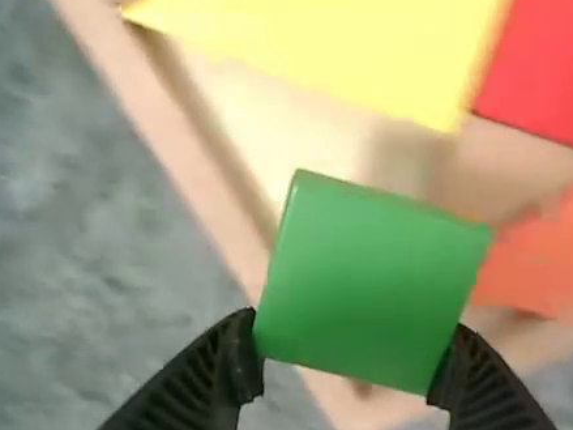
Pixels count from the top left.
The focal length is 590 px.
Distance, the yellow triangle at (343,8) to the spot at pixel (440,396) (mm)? 80mm
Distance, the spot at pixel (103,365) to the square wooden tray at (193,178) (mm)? 60mm
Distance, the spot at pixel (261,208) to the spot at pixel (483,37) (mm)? 62mm
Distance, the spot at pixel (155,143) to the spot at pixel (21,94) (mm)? 34mm
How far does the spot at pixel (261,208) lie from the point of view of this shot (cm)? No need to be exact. 14cm
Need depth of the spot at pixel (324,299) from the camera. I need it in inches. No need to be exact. 5in
